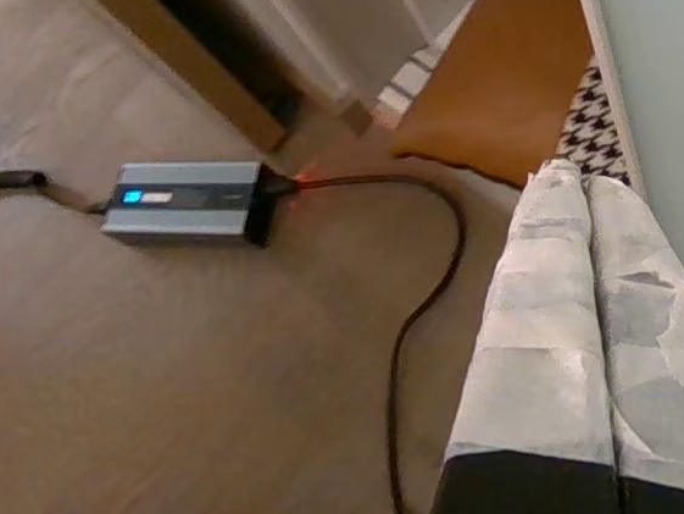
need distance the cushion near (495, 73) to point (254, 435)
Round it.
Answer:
About 51 centimetres
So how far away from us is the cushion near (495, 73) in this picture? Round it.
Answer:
About 78 centimetres
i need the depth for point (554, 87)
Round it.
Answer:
About 74 centimetres
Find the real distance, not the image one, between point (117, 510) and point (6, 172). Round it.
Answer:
About 57 centimetres
